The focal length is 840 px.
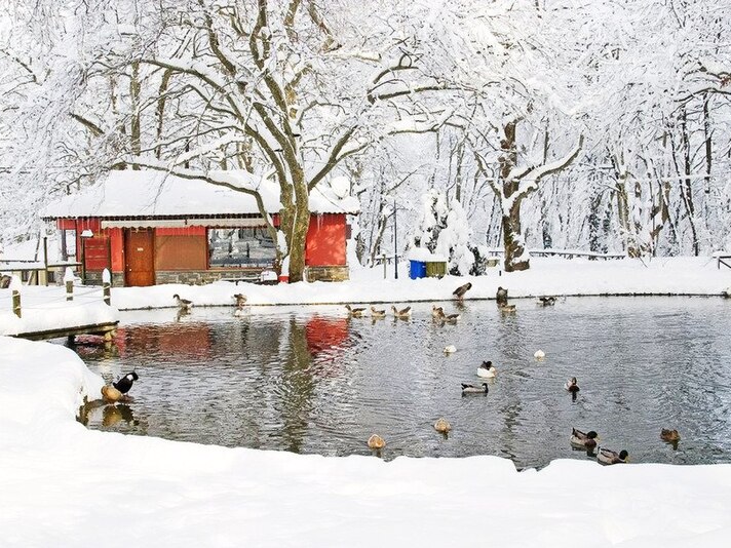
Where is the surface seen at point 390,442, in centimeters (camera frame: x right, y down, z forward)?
(34, 227, 1129)

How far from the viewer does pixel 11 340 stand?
51.9ft

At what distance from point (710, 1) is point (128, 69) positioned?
30.2 meters

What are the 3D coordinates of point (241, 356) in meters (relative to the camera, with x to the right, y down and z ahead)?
(-2.74, 1.83, 18.64)

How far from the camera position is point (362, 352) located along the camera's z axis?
1899 centimetres

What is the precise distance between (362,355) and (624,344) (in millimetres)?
6040

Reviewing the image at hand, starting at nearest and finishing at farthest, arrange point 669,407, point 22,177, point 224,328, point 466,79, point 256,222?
point 669,407
point 224,328
point 466,79
point 256,222
point 22,177

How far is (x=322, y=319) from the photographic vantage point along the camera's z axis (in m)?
25.3

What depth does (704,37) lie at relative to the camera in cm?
2475

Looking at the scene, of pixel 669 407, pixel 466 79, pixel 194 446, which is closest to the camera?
pixel 194 446

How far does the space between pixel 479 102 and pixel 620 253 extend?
16.6m

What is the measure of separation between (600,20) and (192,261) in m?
19.4

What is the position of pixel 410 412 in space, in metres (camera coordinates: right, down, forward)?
(0.70, 2.15, 13.08)

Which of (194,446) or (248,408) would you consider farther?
(248,408)

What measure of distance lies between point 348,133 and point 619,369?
16.2m

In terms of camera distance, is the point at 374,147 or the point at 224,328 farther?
the point at 374,147

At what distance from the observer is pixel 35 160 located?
31041 millimetres

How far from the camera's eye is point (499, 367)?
16588 mm

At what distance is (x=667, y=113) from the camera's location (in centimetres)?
2521

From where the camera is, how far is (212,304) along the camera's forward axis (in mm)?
29943

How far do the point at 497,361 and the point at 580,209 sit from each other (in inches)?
1246

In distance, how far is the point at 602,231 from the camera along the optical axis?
47.8 meters

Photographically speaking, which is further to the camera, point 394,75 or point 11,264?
point 11,264
